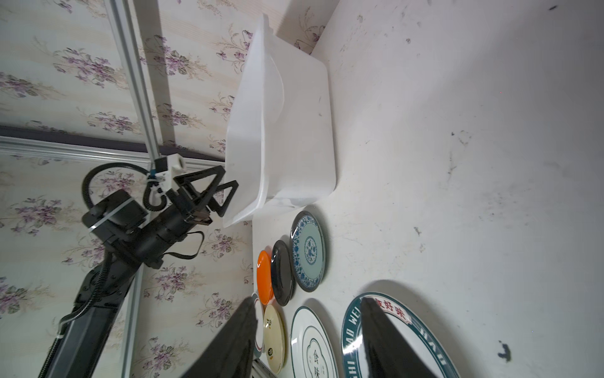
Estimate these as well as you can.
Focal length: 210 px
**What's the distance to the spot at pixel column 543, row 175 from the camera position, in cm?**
About 15.8 cm from the camera.

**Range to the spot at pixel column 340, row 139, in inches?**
About 15.1 in from the camera.

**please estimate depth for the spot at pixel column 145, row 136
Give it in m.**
That's 0.708 m.

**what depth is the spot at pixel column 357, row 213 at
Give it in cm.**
Its depth is about 33.3 cm.

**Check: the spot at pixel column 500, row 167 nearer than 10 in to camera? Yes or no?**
Yes

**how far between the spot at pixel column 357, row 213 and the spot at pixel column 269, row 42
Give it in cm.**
Looks like 29.4 cm.

